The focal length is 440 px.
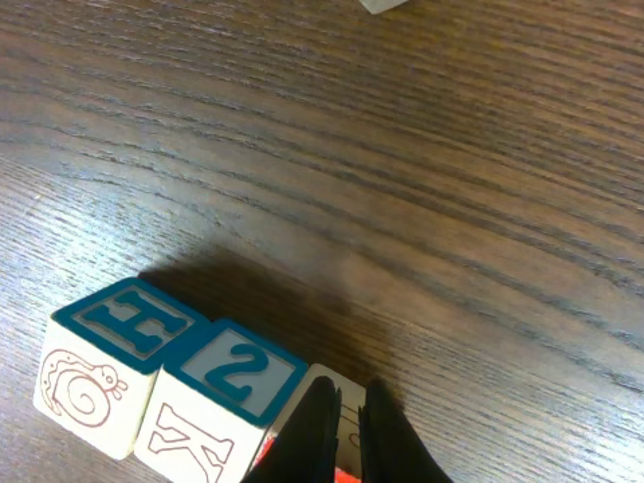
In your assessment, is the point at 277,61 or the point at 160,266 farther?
the point at 160,266

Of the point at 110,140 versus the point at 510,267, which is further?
the point at 110,140

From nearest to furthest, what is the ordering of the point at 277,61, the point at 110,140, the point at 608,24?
the point at 608,24 → the point at 277,61 → the point at 110,140

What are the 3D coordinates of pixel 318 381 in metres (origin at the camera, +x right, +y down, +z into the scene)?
(-0.001, 0.028, 0.089)

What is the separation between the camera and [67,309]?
4.55 inches

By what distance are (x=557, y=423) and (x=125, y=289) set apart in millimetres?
124

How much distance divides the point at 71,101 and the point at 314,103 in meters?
0.07

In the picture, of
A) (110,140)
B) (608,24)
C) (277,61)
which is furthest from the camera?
(110,140)

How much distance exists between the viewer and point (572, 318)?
0.10m

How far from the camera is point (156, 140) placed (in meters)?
0.12

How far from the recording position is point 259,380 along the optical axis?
0.11m

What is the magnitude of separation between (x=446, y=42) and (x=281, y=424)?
3.75 inches

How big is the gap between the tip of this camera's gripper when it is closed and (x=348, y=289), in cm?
3.1

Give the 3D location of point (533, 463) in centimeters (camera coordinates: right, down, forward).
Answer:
(5.7, 6.0, 11.3)

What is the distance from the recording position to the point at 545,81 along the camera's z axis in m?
0.09

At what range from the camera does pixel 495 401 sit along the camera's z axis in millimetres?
112

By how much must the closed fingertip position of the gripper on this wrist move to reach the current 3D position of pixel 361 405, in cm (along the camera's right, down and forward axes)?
(0.6, 1.0, 2.1)

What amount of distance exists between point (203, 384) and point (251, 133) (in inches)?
2.49

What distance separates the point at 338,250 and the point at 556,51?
0.219 ft

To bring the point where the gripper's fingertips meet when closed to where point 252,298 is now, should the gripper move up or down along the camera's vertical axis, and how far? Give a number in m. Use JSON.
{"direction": "up", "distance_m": 0.018}

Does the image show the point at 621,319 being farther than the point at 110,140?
No

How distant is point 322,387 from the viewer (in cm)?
8.6

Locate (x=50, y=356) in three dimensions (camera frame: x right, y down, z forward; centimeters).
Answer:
(-6.9, 2.9, 11.4)

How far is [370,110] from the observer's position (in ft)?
0.34

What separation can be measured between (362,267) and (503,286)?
3.5 centimetres

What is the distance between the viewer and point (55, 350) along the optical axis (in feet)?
0.37

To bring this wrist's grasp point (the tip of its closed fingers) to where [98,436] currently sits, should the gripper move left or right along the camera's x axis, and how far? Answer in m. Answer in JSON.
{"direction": "left", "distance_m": 0.063}
